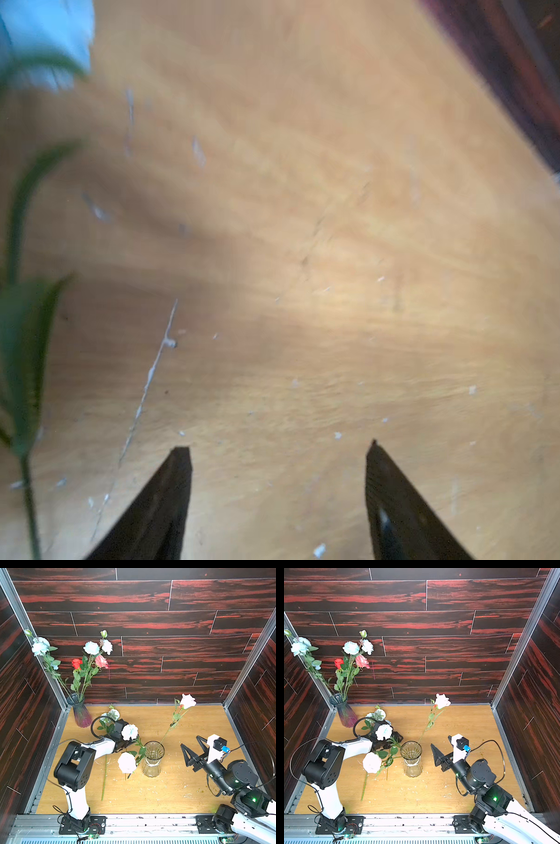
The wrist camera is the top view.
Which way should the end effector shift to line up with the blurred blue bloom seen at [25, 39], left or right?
left
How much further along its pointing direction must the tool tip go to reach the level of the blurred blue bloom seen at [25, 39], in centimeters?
6.5
